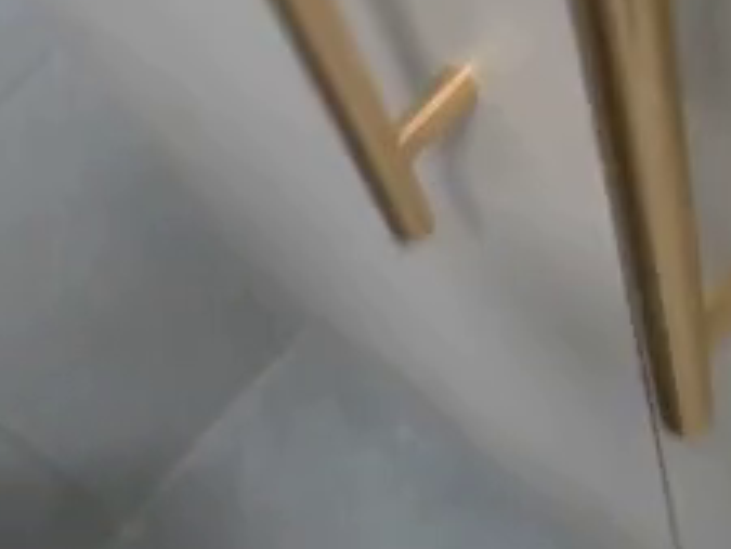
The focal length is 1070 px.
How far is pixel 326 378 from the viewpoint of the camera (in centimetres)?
90.8

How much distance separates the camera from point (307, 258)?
0.607m

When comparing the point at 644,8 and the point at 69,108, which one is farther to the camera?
the point at 69,108

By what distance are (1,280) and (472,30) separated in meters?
0.521

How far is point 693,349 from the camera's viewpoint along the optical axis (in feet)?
0.690

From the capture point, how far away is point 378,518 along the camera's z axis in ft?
2.730

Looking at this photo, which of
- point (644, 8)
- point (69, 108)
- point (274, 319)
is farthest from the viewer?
point (274, 319)

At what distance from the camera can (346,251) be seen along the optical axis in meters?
0.516

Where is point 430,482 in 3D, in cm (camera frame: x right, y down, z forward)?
(5.1, 16.6, 83.3)

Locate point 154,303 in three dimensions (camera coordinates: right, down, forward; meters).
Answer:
(-0.158, 0.023, 0.786)

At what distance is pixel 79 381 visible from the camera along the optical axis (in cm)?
77.9

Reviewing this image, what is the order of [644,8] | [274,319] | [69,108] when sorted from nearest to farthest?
[644,8] < [69,108] < [274,319]

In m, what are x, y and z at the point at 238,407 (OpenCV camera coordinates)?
(-0.111, 0.117, 0.913)

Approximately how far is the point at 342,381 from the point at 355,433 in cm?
5.1

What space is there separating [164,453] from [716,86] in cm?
74.8

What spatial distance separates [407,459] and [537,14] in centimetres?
66.3

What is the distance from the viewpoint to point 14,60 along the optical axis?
0.612 metres

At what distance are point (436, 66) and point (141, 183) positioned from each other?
0.481 m

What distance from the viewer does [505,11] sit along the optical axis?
0.739 ft

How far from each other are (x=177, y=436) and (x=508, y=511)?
0.932 ft

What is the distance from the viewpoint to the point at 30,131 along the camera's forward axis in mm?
643

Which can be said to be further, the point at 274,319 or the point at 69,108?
the point at 274,319
